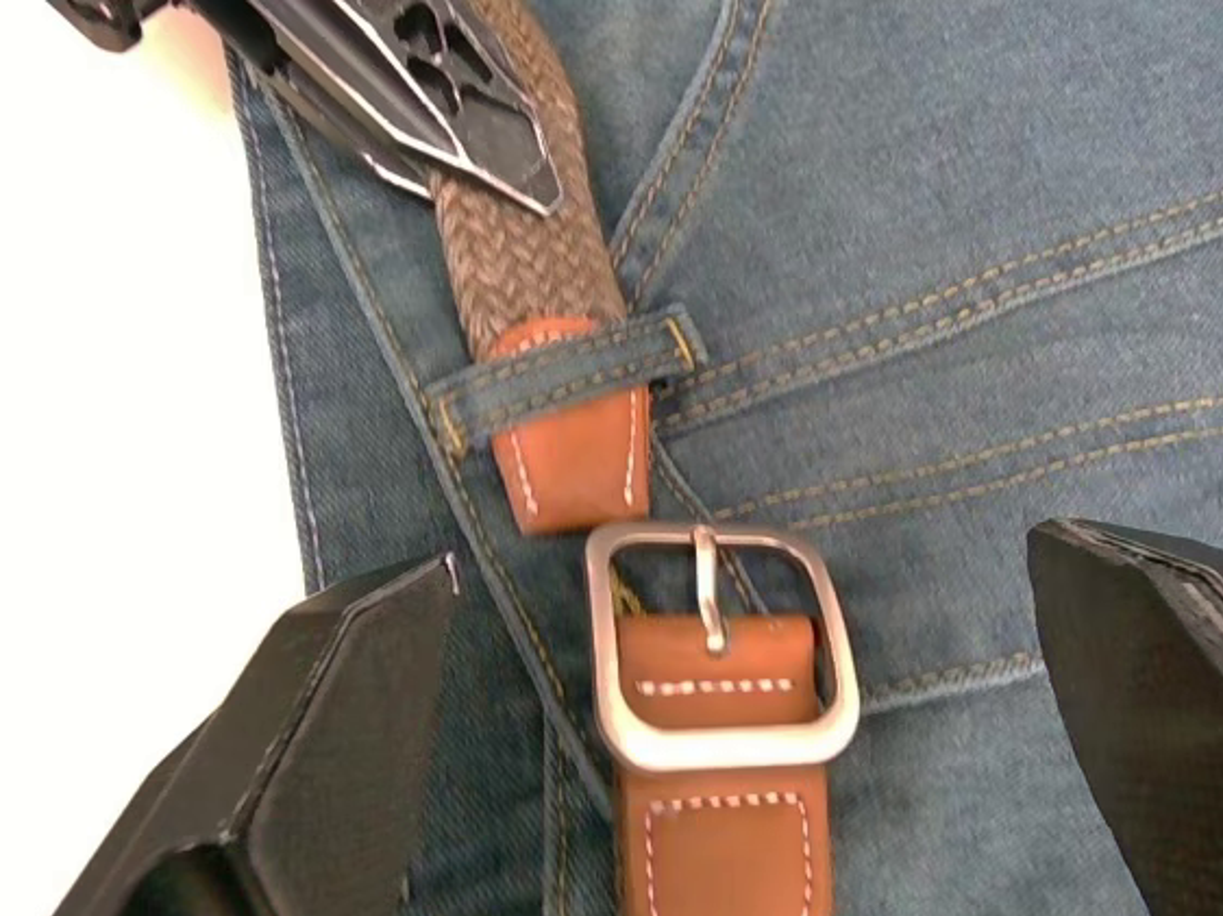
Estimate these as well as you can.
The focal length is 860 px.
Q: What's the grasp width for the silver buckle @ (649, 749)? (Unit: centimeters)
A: 3.7 centimeters
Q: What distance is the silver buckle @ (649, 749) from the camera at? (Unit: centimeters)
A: 11.3 centimeters
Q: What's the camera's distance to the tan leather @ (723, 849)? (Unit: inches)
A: 4.5 inches
